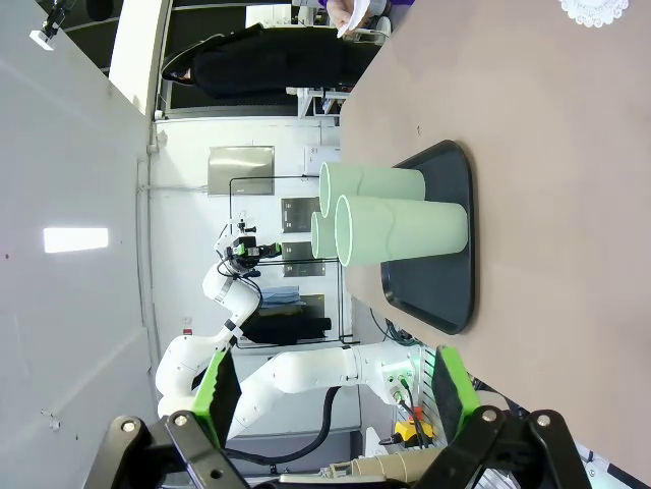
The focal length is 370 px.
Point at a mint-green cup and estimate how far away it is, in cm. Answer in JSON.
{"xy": [376, 229], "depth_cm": 41.3}
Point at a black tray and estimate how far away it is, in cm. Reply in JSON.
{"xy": [430, 287], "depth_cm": 56.1}
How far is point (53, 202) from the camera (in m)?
2.129
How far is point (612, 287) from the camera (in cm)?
23.1
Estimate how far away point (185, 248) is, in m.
4.142
